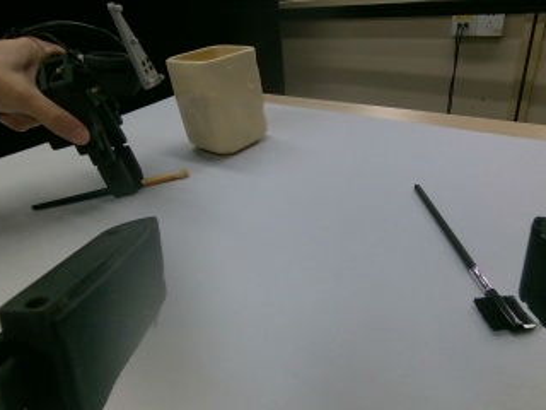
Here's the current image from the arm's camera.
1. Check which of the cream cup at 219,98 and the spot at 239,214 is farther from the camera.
the cream cup at 219,98
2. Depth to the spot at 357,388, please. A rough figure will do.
18 centimeters
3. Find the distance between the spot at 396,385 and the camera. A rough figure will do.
18 centimeters
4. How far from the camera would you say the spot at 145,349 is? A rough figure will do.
23 centimeters
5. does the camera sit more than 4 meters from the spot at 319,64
no
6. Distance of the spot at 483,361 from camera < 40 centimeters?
yes
